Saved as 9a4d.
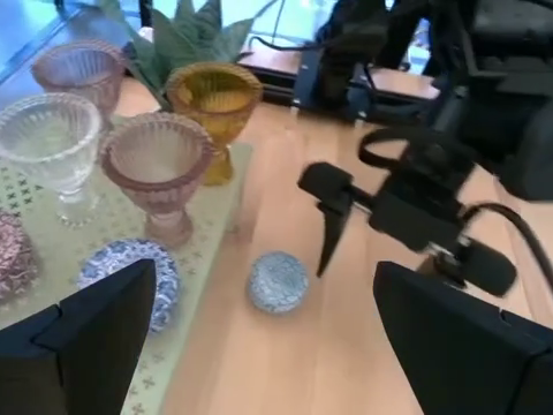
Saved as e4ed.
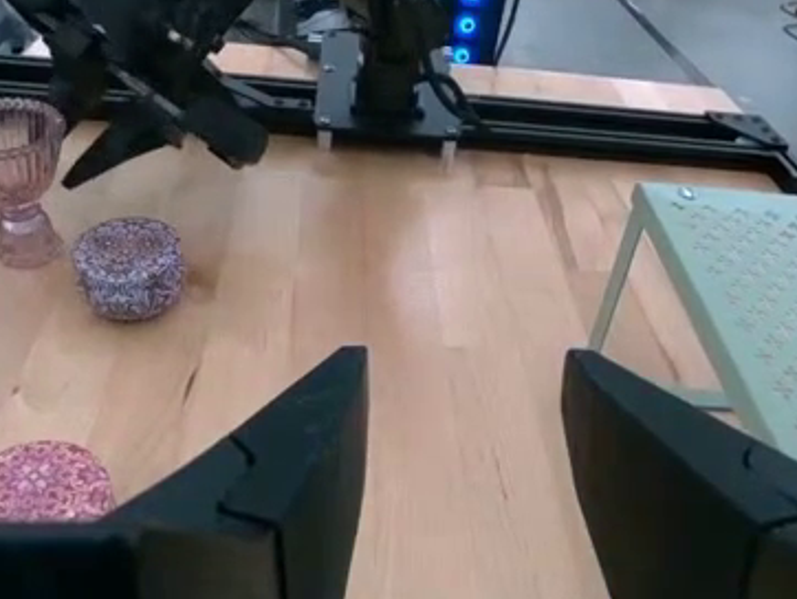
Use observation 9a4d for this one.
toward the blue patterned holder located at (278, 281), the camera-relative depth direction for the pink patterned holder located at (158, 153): farther
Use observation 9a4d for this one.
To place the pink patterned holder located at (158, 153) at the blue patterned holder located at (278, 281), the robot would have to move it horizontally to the right in the image.
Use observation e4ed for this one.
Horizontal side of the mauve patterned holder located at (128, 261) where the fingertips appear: right
